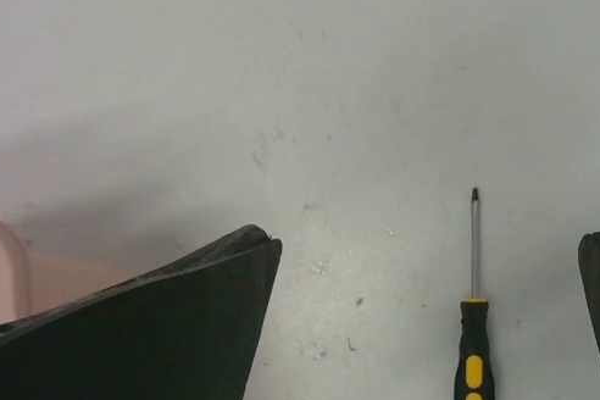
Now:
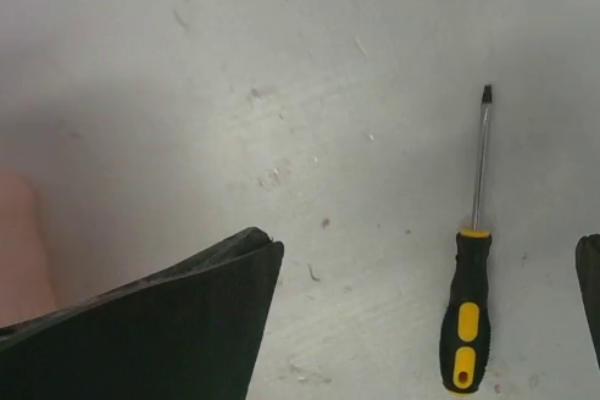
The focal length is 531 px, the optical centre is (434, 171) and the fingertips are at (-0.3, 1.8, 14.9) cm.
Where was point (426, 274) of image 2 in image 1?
[440, 341]
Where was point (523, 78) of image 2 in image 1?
[502, 187]
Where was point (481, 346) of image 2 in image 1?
[486, 393]
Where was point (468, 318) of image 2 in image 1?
[474, 368]
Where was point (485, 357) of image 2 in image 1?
out of view
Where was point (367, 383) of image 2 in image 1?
out of view
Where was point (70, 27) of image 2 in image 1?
[183, 170]
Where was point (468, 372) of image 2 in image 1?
out of view
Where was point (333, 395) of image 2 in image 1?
out of view
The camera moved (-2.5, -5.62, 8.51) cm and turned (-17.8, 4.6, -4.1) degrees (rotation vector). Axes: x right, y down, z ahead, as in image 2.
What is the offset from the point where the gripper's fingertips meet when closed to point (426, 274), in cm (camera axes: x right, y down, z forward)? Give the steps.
Match in image 1: (440, 341)
Lens distortion: small
Without the rotation = (440, 341) rotated by (17.8, -4.6, 4.1) degrees = (392, 169)
Disparity in y = 169 - 274 = -105 px
Pixels from centre = 169 - 171 = -2 px
Depth = (focal length × move down - pixels from centre × move ahead) / disparity = (531 × (-5.62) - (-2) × 8.51) / (-105) = (-2984.22 - (-17.02)) / (-105) = -2967.2 / (-105) = 28.3 cm
Right of the camera = (x - centre x) × depth / focal length = (426 - 434) × 28.3 / 531 = -0.4 cm
Down from the camera = (y - centre y) × depth / focal length = (274 - 171) × 28.3 / 531 = 5.5 cm
From the fingertips = (right, down, depth) - fingertips = (-0.4, 5.5, 28.3) - (-0.3, 1.8, 14.9) = (-0.1, 3.7, 13.4) cm
Would the fingertips close on that exact spot? no
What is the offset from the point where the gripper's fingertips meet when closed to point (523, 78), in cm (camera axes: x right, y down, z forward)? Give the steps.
Match in image 1: (502, 187)
Lens distortion: small
Without the rotation = (502, 187) rotated by (17.8, -4.6, 4.1) degrees = (465, 22)
Disparity in x = 465 - 523 = -58 px
Pixels from centre = 465 - 434 = 31 px
Depth = (focal length × move right - pixels from centre × move ahead) / disparity = (531 × (-2.5) - 31 × 8.51) / (-58) = (-1327.5 - 263.81) / (-58) = -1591.31 / (-58) = 27.4 cm
Right of the camera = (x - centre x) × depth / focal length = (523 - 434) × 27.4 / 531 = 4.6 cm
Down from the camera = (y - centre y) × depth / focal length = (78 - 171) × 27.4 / 531 = -4.8 cm
From the fingertips = (right, down, depth) - fingertips = (4.6, -4.8, 27.4) - (-0.3, 1.8, 14.9) = (4.9, -6.6, 12.5) cm
Would the fingertips close on that exact spot? no
